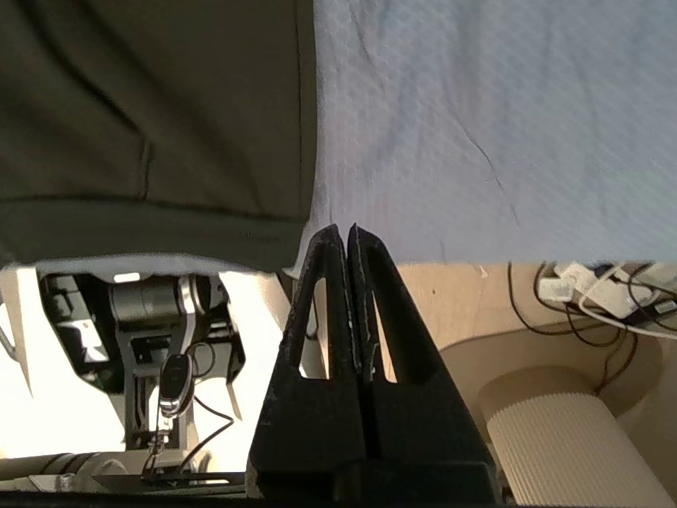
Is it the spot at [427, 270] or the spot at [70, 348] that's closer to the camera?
spot at [70, 348]
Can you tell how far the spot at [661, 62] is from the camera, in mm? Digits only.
276
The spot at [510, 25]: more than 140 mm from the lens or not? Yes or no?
Yes.
